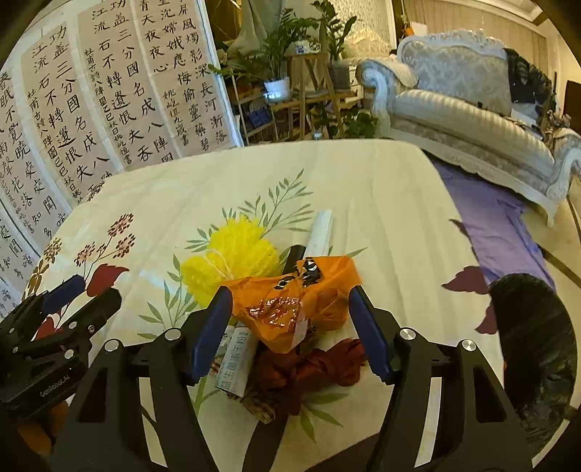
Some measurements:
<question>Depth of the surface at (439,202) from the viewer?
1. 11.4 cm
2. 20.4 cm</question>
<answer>2</answer>
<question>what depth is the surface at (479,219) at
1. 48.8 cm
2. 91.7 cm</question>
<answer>2</answer>
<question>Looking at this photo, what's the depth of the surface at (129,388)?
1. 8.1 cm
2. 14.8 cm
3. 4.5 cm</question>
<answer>3</answer>
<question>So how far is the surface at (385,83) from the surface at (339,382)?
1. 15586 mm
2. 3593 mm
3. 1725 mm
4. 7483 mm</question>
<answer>3</answer>
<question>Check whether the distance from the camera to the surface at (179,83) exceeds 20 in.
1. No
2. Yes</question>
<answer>2</answer>
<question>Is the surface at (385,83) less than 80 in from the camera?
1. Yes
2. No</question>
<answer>1</answer>
